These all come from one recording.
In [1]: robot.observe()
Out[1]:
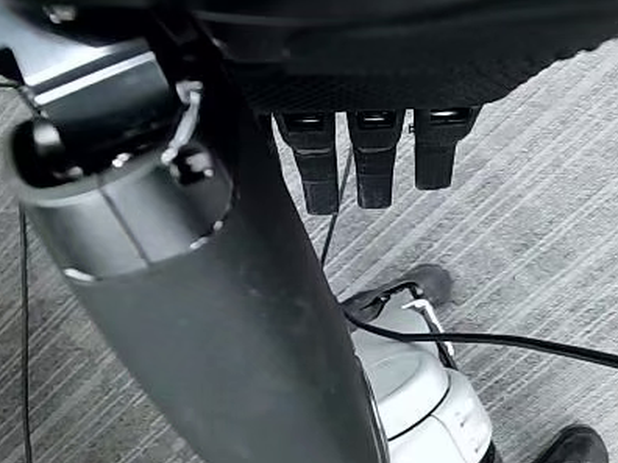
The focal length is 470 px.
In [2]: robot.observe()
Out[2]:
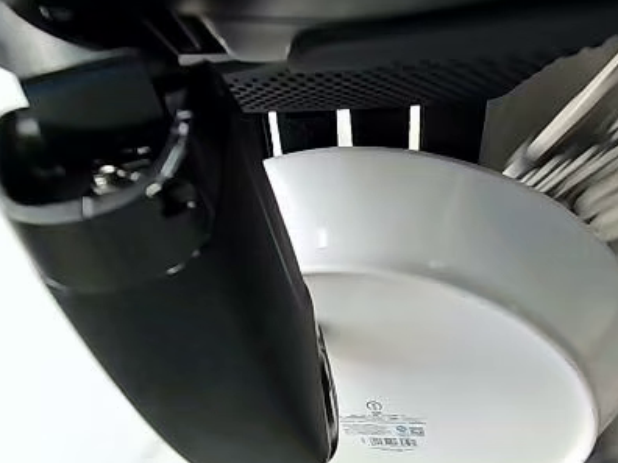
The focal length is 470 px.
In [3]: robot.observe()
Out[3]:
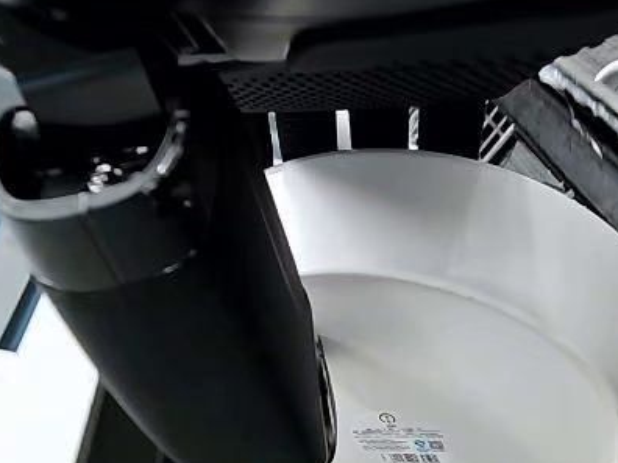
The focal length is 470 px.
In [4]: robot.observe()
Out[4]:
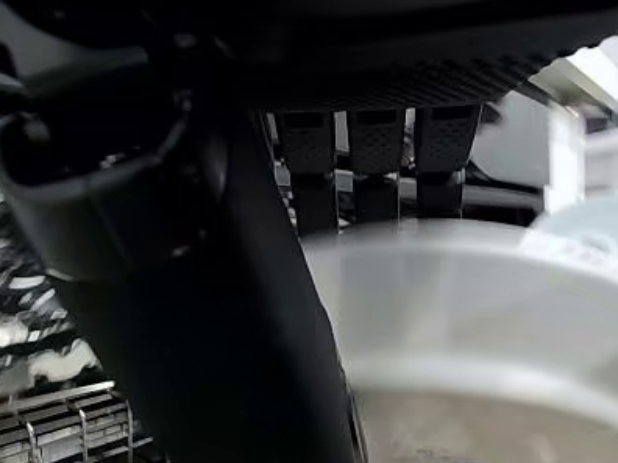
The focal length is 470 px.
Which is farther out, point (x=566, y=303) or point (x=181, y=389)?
point (x=566, y=303)
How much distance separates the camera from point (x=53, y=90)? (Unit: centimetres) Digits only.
5.0
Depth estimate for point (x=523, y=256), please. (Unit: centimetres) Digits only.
9.8
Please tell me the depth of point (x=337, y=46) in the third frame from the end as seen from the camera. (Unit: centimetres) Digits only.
5.7
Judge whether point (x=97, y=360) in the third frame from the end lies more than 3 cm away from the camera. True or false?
true
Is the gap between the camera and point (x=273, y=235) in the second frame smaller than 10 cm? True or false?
true
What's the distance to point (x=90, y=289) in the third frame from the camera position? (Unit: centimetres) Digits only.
5.6
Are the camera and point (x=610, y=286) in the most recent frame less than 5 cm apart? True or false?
false
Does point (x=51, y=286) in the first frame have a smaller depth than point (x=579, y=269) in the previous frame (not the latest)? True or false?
false
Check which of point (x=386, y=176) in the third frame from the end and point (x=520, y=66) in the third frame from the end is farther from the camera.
point (x=386, y=176) in the third frame from the end
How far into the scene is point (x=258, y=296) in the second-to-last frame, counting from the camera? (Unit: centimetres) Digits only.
6.2
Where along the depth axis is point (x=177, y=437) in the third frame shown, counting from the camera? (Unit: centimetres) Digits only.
7.3
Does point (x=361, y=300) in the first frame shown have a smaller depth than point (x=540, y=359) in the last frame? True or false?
false
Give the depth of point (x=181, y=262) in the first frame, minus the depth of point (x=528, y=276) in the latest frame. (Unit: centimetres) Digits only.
-3.5
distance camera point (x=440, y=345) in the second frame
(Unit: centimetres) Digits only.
11.7
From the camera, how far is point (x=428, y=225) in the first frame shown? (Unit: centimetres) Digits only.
60.0
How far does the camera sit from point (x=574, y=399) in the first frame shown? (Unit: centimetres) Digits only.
56.2
